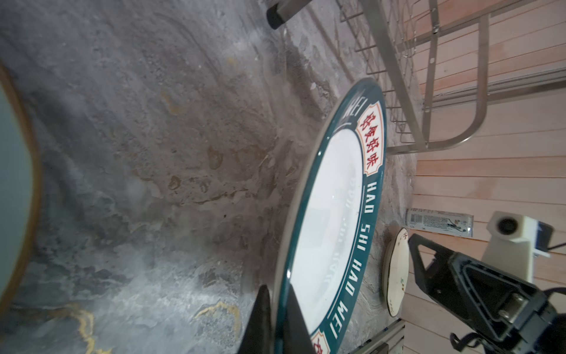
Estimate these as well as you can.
viewer distance to the spot at (466,86) - 0.68 metres
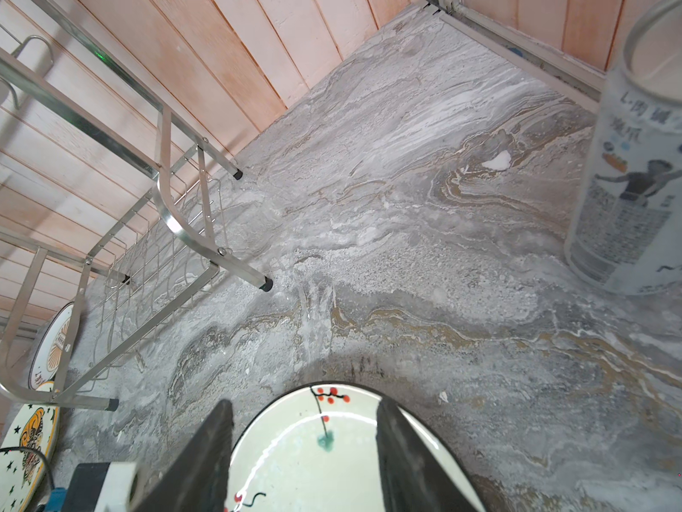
viewer distance to the spot at (422,246) - 0.28 metres
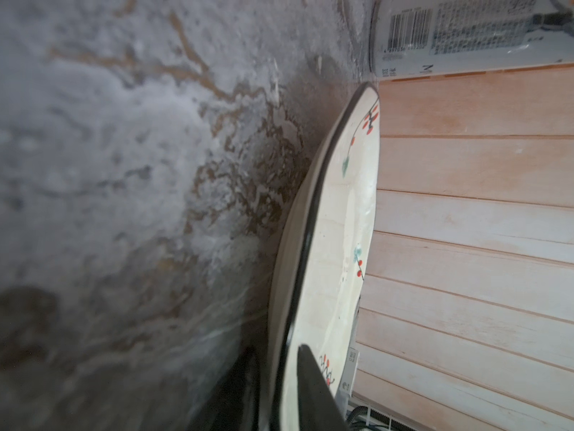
viewer distance to the spot at (109,163) - 0.04 metres
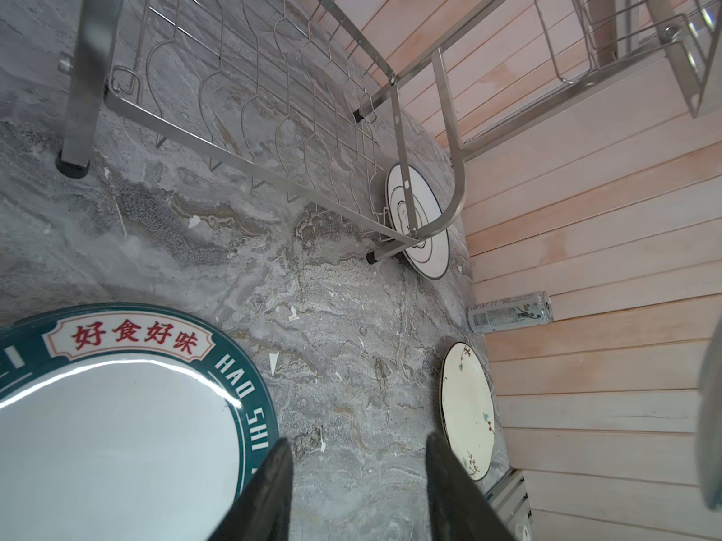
viewer distance to the spot at (514,198) - 0.76 metres
